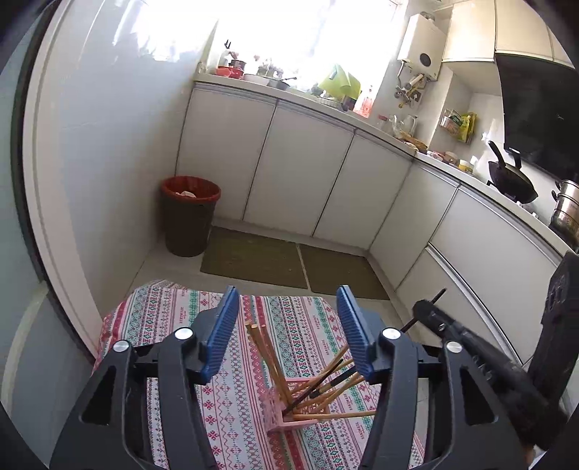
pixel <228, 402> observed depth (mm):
288
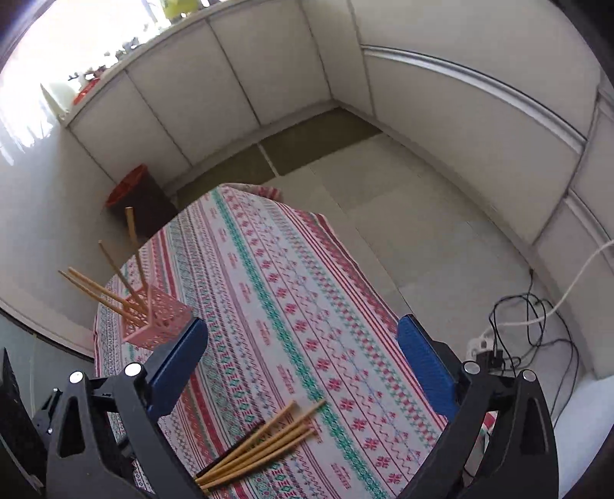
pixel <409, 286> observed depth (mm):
526
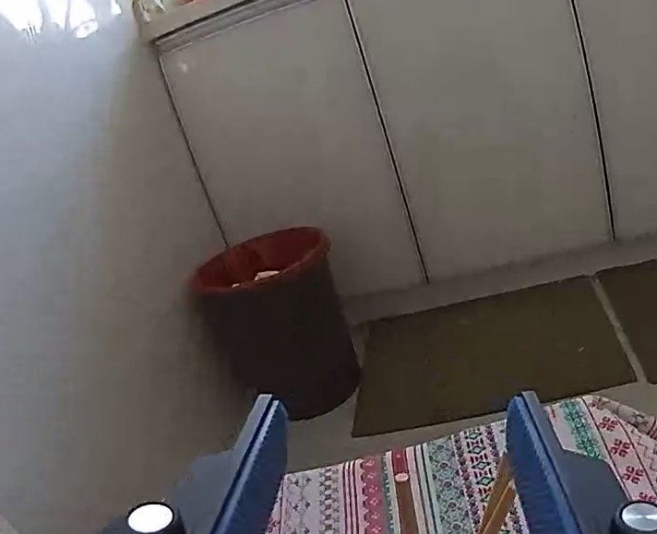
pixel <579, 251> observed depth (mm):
1092
